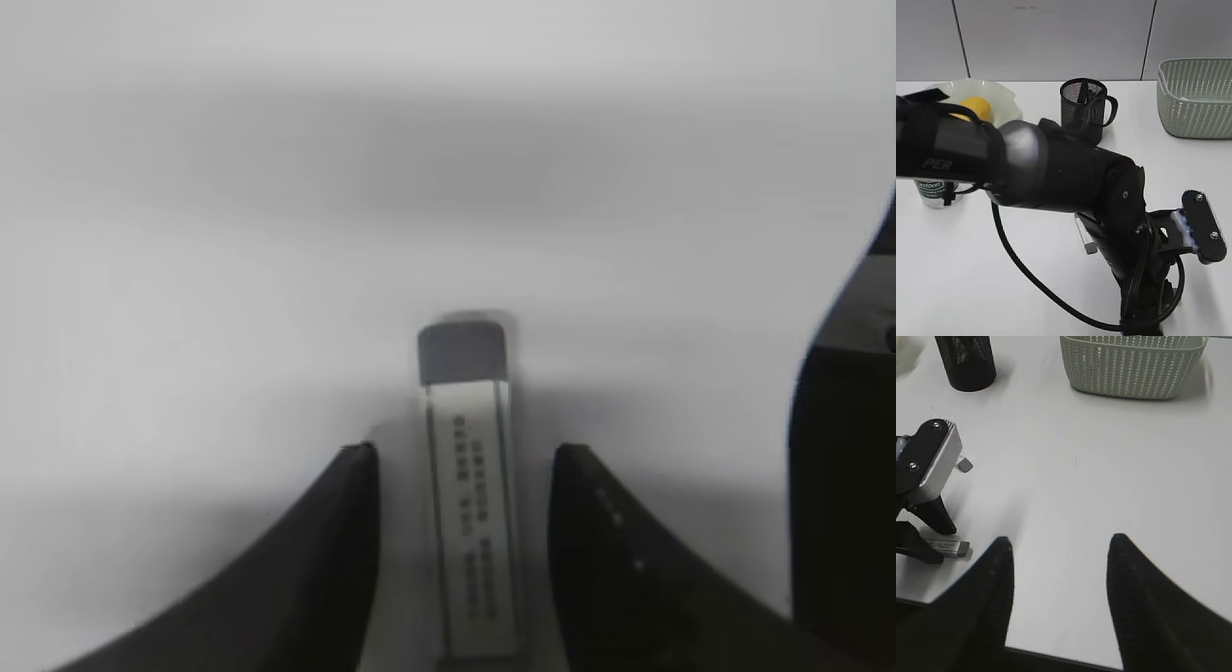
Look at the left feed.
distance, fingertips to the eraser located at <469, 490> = 2 mm
